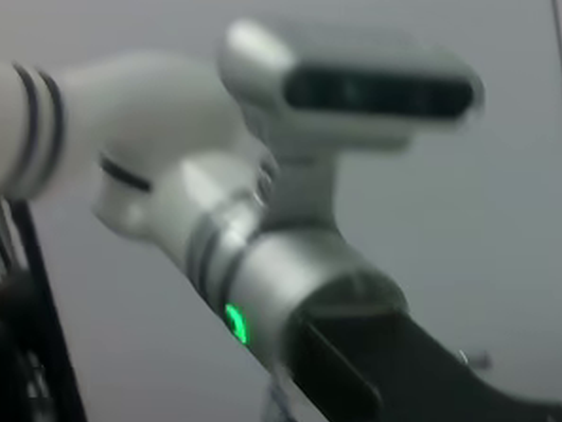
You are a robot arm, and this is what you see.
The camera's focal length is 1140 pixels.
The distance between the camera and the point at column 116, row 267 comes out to 35.8 inches.
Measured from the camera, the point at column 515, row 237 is 33.9 inches away.
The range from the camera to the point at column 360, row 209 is 34.5 inches.
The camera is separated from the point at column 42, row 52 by 35.1 inches.
